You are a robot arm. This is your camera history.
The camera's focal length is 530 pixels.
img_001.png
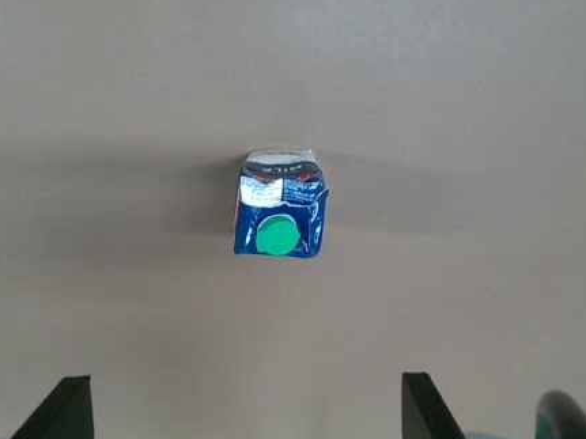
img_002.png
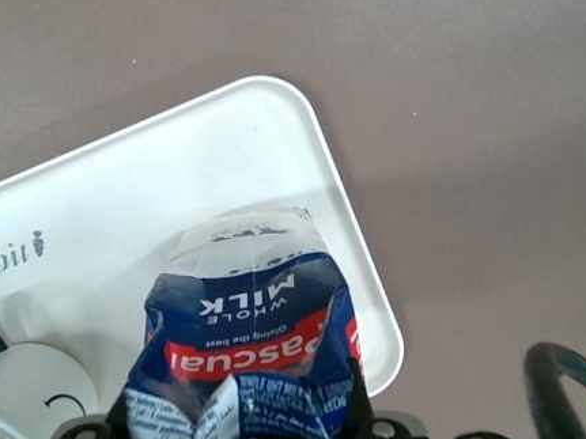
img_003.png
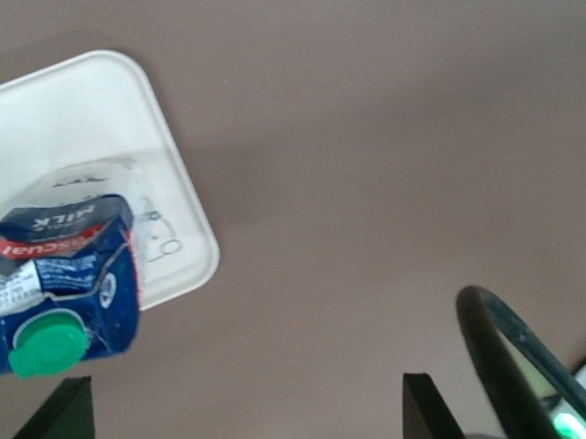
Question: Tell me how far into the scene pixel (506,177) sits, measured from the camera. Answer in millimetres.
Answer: roughly 532mm

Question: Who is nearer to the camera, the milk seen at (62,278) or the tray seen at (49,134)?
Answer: the milk

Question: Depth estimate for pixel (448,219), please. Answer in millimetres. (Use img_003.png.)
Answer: roughly 533mm

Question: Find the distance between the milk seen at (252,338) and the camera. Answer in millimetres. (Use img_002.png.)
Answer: roughly 130mm

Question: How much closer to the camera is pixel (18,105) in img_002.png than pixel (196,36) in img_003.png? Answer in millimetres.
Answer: 97mm

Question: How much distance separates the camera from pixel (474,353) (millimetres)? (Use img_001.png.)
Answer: roughly 674mm

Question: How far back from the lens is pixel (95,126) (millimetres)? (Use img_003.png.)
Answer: roughly 415mm

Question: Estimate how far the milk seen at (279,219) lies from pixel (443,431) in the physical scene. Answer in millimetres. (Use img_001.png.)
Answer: roughly 297mm

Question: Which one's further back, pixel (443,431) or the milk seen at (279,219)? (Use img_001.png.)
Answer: the milk seen at (279,219)

